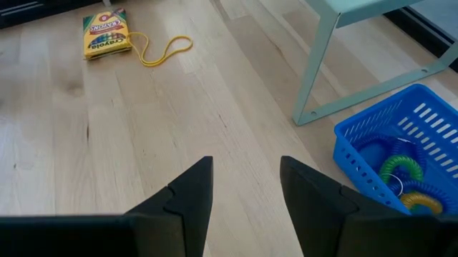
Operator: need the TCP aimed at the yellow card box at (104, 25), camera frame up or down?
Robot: up
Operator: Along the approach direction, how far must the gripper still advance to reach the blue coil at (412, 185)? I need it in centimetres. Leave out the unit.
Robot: 8.8
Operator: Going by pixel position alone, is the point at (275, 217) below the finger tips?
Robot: yes
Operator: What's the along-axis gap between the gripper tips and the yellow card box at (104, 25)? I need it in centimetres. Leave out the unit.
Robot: 32.6
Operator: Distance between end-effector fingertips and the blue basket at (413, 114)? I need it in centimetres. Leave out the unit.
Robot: 23.9
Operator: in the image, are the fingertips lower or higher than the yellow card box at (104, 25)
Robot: lower
